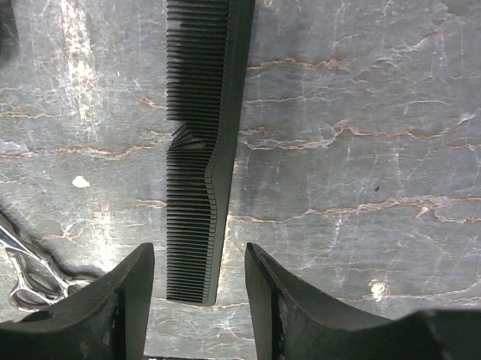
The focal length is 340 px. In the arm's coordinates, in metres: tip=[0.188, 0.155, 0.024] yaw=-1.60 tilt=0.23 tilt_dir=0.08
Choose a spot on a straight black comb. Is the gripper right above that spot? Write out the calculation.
Straight black comb: pixel (208, 27)
Spot straight below the gripper: (200, 227)
Error right in the image ≈ 0.002 m
Error up in the image ≈ 0.087 m
Image right, in the arm's axes = (cos(yaw), sin(yaw)) = (cos(-1.60), sin(-1.60)) = (-0.029, -1.000)
Image up, in the arm's axes = (-sin(yaw), cos(yaw)) = (1.000, -0.029)
Move = error right × image right + error up × image up = 0.002 × (-0.029, -1.000) + 0.087 × (1.000, -0.029) = (0.087, -0.005) m
Target = tip + move = (0.188, 0.155) + (0.087, -0.005) = (0.275, 0.150) m
Distance to move = √(0.087² + (-0.005)²) = 0.087 m
Lined up (within 0.02 m)? 0.087 ≥ 0.02, so no
